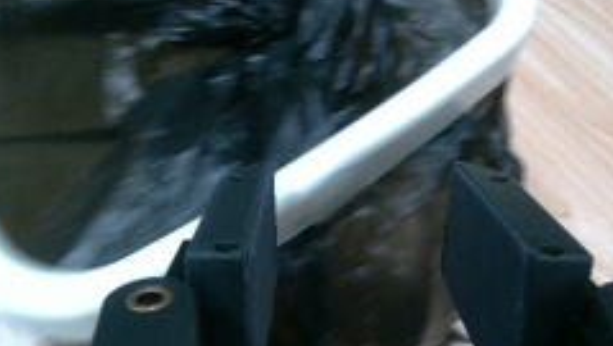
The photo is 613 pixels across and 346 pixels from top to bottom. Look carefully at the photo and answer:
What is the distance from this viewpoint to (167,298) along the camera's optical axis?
0.068 metres

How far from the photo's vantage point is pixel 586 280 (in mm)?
72

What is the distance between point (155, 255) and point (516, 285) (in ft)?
0.238

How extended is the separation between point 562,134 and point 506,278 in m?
0.270

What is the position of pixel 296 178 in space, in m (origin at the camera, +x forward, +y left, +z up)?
(0.128, 0.002, -0.001)

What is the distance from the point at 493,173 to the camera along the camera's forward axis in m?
0.097

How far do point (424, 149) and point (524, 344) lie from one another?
8.7cm

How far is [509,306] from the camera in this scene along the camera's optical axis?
7.7 centimetres

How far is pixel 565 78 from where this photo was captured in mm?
339

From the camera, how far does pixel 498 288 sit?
8.0 cm

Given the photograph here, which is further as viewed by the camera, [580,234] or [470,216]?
[580,234]

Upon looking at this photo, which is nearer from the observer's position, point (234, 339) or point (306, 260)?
point (234, 339)

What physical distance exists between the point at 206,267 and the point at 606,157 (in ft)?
0.988

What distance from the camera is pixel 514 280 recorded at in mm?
76

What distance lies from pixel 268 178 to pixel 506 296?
0.042 metres

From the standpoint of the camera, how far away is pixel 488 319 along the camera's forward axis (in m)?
0.084

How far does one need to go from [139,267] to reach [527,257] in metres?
0.075

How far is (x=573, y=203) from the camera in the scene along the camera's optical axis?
0.968ft

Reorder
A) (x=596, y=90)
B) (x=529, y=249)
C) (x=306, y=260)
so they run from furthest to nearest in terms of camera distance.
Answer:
(x=596, y=90) > (x=306, y=260) > (x=529, y=249)

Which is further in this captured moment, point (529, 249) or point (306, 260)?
point (306, 260)

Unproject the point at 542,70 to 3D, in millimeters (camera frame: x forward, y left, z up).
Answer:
(341, -144, 63)

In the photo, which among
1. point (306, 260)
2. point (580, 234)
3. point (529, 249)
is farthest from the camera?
point (580, 234)

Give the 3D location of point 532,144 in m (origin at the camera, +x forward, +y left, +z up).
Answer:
(0.313, -0.127, 0.016)
